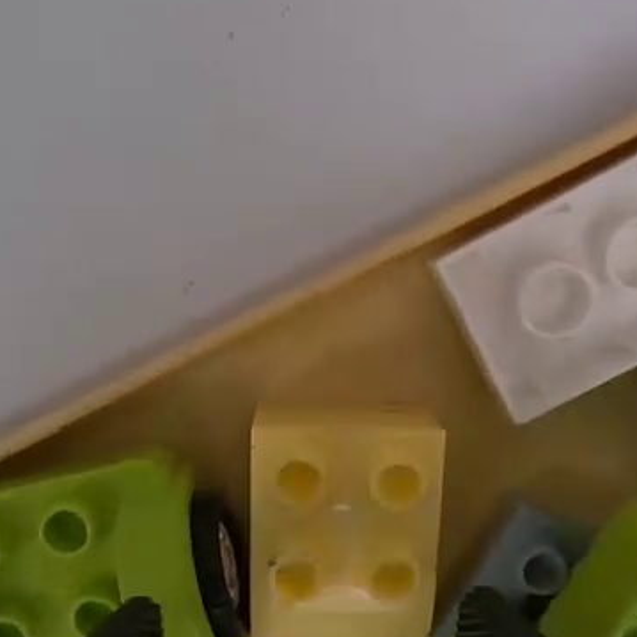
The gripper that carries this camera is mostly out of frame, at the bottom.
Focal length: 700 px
Still short of the yellow brick located at (x=346, y=545) after the jaws advance 1cm straight ahead? Write 1 for yes and 0 for no.
1
